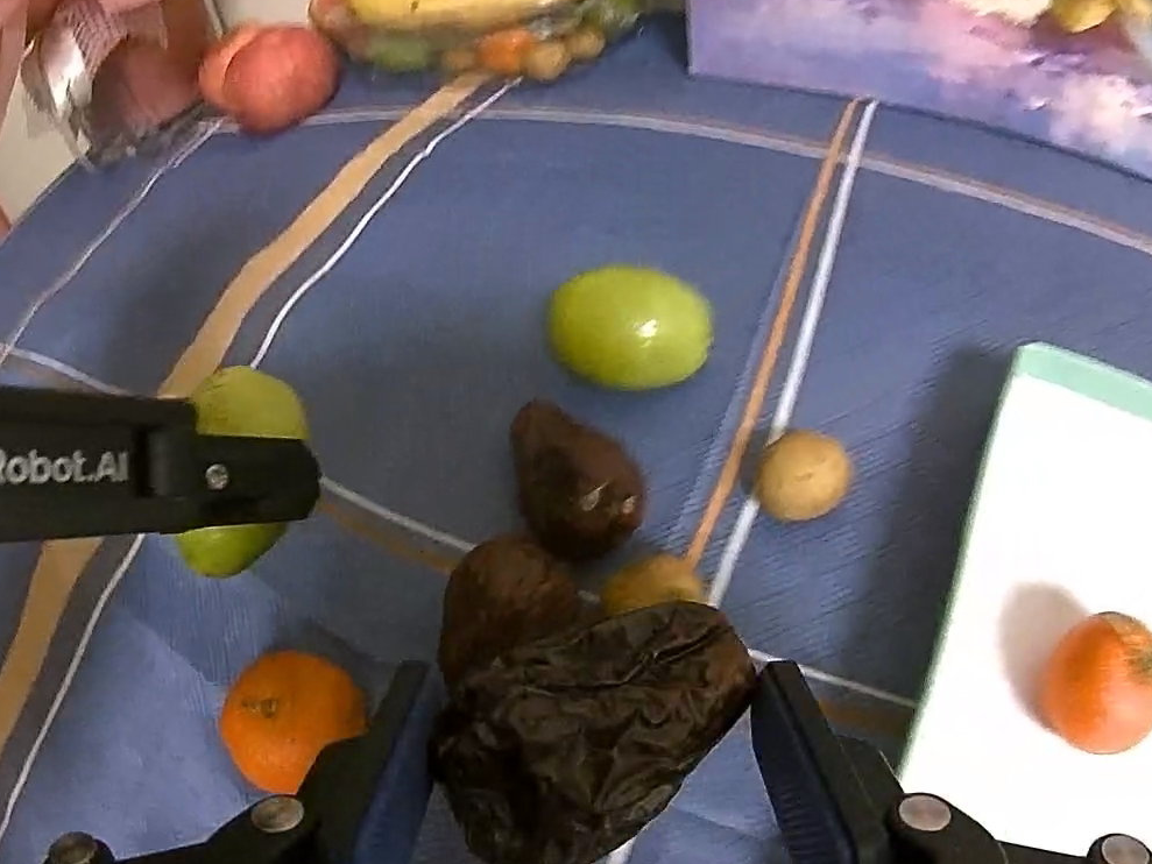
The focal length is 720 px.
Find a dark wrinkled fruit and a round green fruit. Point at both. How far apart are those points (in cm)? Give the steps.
Dark wrinkled fruit: pixel (566, 742), depth ≈ 9.8 cm
Round green fruit: pixel (624, 326), depth ≈ 20.7 cm
Difference in the image plane ≈ 8.6 cm
Depth difference = 20.7 - 9.8 = 10.9 cm
Straight-line distance = √(difference in the image plane² + depth difference²) = √(8.6² + 10.9²) = 13.9 cm
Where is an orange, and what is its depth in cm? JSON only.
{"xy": [288, 705], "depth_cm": 16.0}
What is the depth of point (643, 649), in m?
0.112
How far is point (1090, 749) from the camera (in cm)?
13.3
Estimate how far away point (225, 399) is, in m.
0.139
